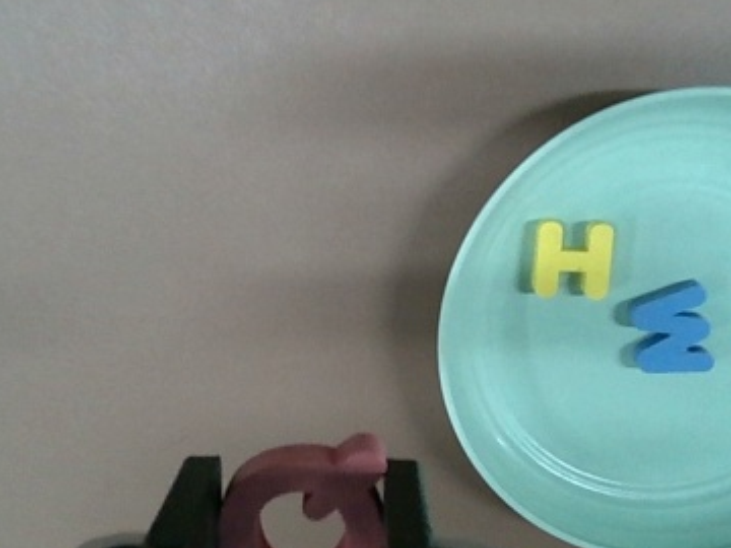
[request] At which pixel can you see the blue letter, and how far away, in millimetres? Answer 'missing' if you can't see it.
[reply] (671, 327), 329 millimetres
